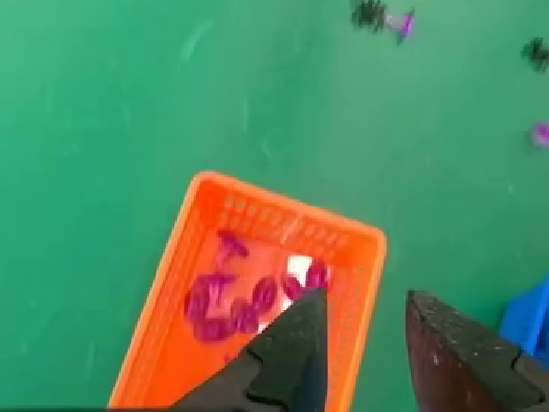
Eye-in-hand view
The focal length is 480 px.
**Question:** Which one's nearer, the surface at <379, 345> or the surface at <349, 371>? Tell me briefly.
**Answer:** Pretty sure it's the surface at <349, 371>.

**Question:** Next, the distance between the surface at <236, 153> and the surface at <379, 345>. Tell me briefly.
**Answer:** roughly 159 mm

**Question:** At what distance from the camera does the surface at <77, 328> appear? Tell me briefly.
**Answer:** Roughly 283 mm.

